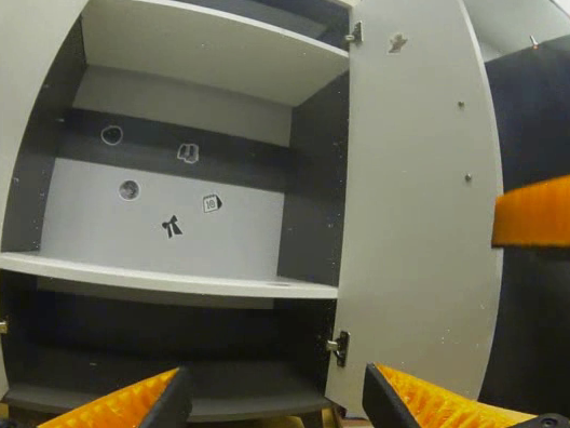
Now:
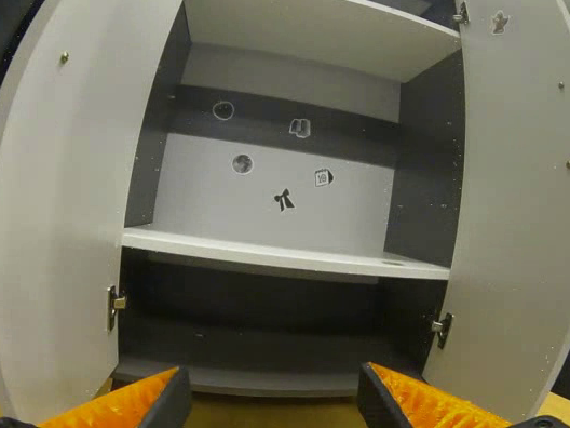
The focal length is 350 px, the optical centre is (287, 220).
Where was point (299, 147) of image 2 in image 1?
[187, 173]
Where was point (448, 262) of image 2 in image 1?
[336, 280]
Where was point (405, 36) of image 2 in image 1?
[296, 57]
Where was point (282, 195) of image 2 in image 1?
[170, 221]
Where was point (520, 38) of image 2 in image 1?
[418, 58]
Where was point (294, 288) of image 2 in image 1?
[186, 316]
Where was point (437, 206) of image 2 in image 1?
[325, 227]
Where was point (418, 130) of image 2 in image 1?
[307, 153]
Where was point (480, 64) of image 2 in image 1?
[369, 83]
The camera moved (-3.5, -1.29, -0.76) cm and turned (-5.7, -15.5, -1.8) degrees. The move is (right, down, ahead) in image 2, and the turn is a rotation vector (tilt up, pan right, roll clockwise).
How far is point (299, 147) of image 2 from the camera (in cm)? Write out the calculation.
Same point in image 1: (187, 173)
Lens distortion: too large to triangulate
Estimated depth: about 68.2 cm
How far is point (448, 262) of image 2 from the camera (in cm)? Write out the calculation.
Same point in image 1: (336, 280)
Lens distortion: too large to triangulate
Estimated depth: about 49.5 cm
